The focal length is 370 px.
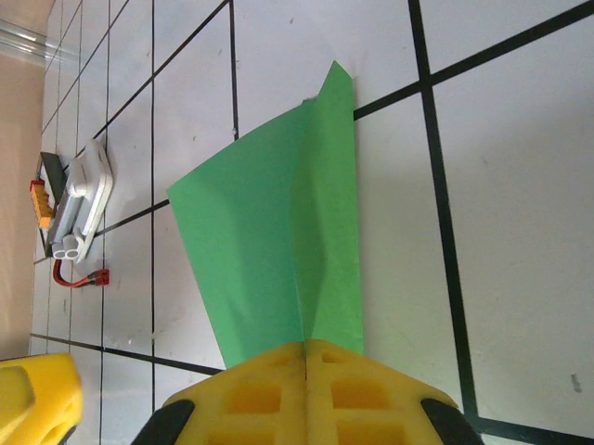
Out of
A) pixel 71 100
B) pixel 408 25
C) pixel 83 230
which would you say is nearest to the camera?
pixel 408 25

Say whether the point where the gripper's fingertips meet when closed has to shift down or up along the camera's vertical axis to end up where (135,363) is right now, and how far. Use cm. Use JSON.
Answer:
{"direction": "down", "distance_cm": 6.2}

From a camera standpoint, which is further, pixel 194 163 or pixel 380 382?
pixel 194 163

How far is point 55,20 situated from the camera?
551 millimetres

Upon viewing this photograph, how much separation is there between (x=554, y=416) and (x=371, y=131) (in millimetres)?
96

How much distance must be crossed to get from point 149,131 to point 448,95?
0.725ft

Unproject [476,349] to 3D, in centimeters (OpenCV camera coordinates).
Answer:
(4.9, 3.4, 9.9)

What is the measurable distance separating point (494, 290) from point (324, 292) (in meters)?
0.053

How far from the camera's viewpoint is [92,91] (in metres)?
0.383

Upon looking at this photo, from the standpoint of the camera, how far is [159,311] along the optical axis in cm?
23.5

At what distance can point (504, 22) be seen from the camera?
100mm

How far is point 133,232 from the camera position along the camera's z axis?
27.5cm

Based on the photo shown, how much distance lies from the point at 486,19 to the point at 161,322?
22.6cm

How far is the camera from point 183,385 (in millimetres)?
207

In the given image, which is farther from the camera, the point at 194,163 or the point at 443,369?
the point at 194,163

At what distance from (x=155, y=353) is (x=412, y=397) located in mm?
211

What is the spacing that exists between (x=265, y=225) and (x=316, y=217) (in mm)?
41

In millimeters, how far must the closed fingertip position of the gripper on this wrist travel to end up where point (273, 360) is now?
16

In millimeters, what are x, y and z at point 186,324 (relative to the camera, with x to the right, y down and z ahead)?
(-63, 56, 210)

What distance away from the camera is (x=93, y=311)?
32.9 cm

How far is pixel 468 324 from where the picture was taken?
10.1 cm

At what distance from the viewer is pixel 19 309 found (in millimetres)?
563

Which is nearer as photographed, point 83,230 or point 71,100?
point 83,230

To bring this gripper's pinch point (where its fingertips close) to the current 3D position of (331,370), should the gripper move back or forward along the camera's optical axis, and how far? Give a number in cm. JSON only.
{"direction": "back", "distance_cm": 1.9}

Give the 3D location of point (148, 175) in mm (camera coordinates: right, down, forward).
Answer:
(-107, -37, 263)

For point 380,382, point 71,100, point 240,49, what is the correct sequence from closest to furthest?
1. point 380,382
2. point 240,49
3. point 71,100

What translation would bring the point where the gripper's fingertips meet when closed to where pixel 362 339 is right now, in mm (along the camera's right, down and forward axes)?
(20, 4, 31)
